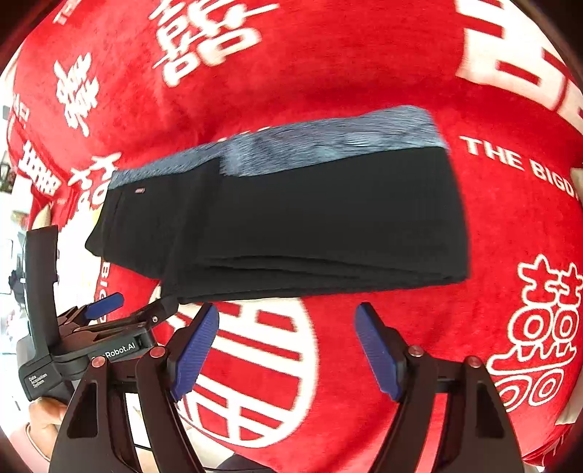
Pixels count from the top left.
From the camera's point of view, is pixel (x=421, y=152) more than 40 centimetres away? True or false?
False.
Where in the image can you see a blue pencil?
Not found.
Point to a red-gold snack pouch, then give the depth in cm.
Not in this picture.
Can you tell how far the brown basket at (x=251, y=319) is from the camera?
Not in the image.
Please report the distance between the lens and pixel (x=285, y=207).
19 centimetres.
